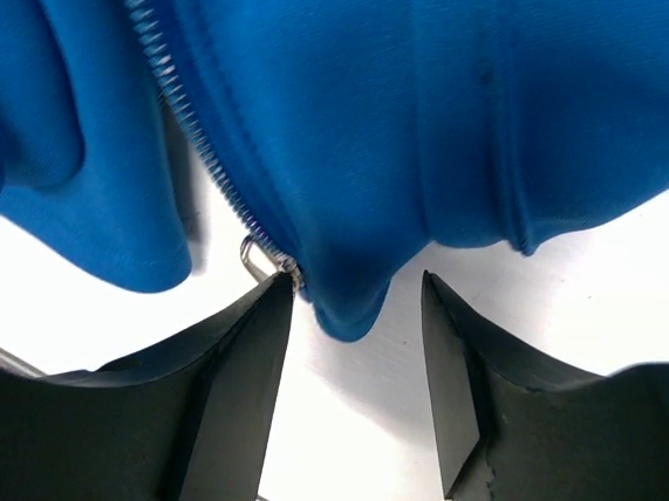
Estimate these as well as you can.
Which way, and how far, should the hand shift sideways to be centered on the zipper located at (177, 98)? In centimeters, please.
Left by 4.1 centimeters.
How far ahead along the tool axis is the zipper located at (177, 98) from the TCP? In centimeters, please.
About 1.4 centimeters.
